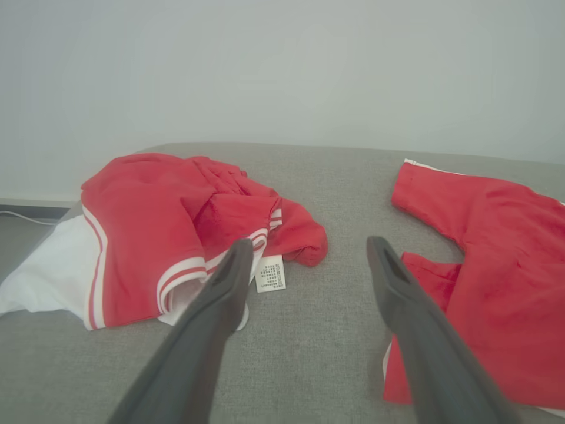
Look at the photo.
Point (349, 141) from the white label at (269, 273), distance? 0.525 m.
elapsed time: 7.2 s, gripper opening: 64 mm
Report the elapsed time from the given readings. The elapsed time is 7.2 s.
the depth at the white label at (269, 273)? 0.261 m.
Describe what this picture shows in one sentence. Two red pieces of fabric with white trim lie crumpled on a grey surface in front of a pale wall, with two dark gripper fingers in the foreground.
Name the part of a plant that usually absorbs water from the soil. The roots usually absorb water from the soil.
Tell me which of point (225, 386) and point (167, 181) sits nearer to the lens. Point (225, 386).
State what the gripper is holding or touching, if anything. Nothing; it's open and empty.
